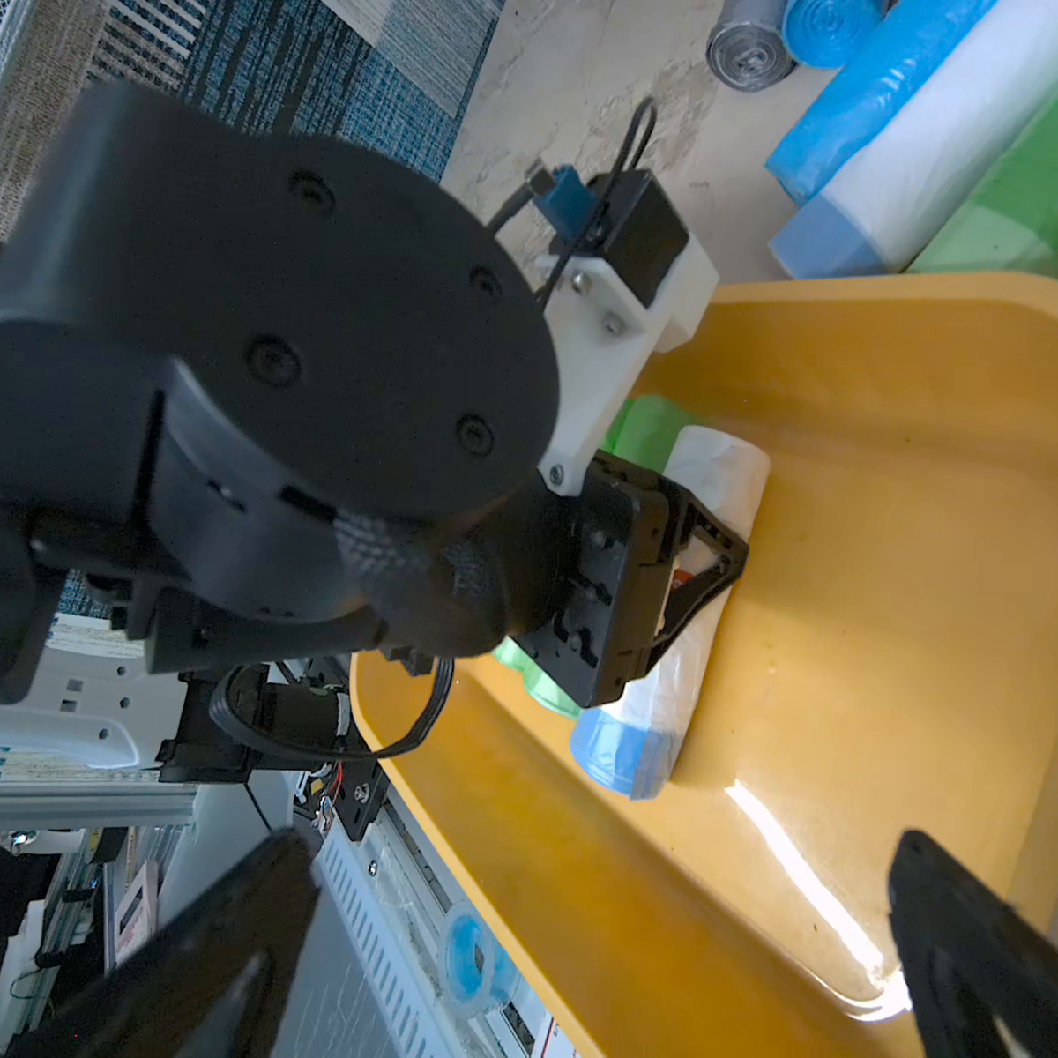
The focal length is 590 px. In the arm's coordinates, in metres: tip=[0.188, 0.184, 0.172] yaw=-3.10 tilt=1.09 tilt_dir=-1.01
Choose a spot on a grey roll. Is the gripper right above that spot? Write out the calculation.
Grey roll: at (747, 53)
Going straight down, the gripper lands at: (925, 834)
Offset right in the picture ≈ -0.012 m
Offset up in the picture ≈ 0.380 m
Picture right, in the arm's axes = (cos(yaw), sin(yaw)) = (cos(-3.10), sin(-3.10)) = (-0.999, -0.042)
Picture up, in the arm's axes = (-sin(yaw), cos(yaw)) = (0.042, -0.999)
Move = offset right × picture right + offset up × picture up = -0.012 × (-0.999, -0.042) + 0.380 × (0.042, -0.999) = (0.028, -0.379) m
New position = tip + move = (0.188, 0.184) + (0.028, -0.379) = (0.216, -0.195) m
Distance to move = √(0.028² + (-0.379)²) = 0.380 m
Lined up (within 0.02 m)? 0.380 ≥ 0.02, so no
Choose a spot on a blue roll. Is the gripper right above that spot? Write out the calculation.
Blue roll: at (912, 41)
Going straight down, the gripper lands at: (925, 834)
Offset right in the picture ≈ 0.063 m (as if seen from straight overhead; perspective puts the point's pixel left of the landing spot)
Offset up in the picture ≈ 0.276 m
Picture right, in the arm's axes = (cos(yaw), sin(yaw)) = (cos(-3.10), sin(-3.10)) = (-0.999, -0.042)
Picture up, in the arm's axes = (-sin(yaw), cos(yaw)) = (0.042, -0.999)
Move = offset right × picture right + offset up × picture up = 0.063 × (-0.999, -0.042) + 0.276 × (0.042, -0.999) = (-0.051, -0.278) m
New position = tip + move = (0.188, 0.184) + (-0.051, -0.278) = (0.137, -0.094) m
Distance to move = √((-0.051)² + (-0.278)²) = 0.283 m
Lined up (within 0.02 m)? 0.283 ≥ 0.02, so no
